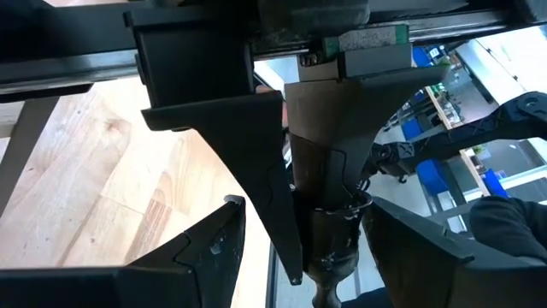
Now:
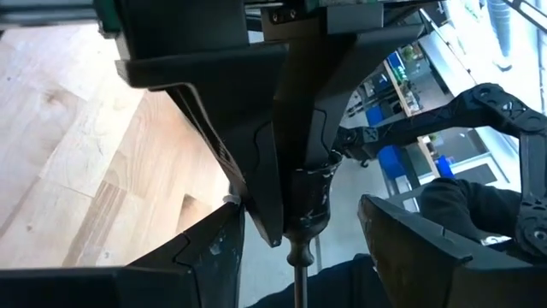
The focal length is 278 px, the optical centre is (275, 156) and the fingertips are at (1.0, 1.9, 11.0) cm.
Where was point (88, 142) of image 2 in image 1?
[140, 164]
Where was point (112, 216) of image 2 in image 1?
[159, 230]
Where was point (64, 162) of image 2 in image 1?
[120, 182]
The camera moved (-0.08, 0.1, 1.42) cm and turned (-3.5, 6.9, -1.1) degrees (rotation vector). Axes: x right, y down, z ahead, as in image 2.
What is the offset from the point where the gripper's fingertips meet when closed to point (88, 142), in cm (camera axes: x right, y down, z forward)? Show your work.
Match in image 1: (140, 164)
Lens distortion: small
Corrected for the turn = (140, 164) rotated by (3.5, -6.9, 1.1) degrees = (96, 144)
Shift in x = 96 - 88 = 8 px, too small to triangulate
Estimated depth: about 28.0 cm
Right of the camera: about -19.1 cm
Down from the camera: about -1.5 cm
Offset = (right, down, depth) - fingertips = (-19.1, -1.5, 28.0) - (1.0, 1.9, 11.0) = (-20.1, -3.4, 17.0) cm
Between the fingers? no
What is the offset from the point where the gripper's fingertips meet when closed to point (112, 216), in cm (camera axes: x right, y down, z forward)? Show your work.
Match in image 1: (159, 230)
Lens distortion: small
Corrected for the turn = (159, 230) rotated by (3.5, -6.9, 1.1) degrees = (118, 213)
Shift in x = 118 - 112 = 6 px, too small to triangulate
Estimated depth: about 27.1 cm
Right of the camera: about -16.1 cm
Down from the camera: about 5.8 cm
Offset = (right, down, depth) - fingertips = (-16.1, 5.8, 27.1) - (1.0, 1.9, 11.0) = (-17.1, 3.9, 16.1) cm
Between the fingers? no
